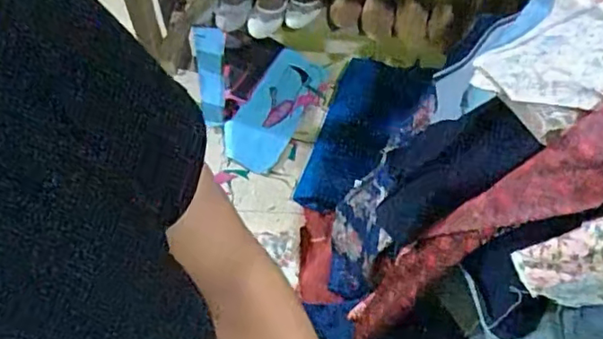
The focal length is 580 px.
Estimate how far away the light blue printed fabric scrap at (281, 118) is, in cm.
159.7
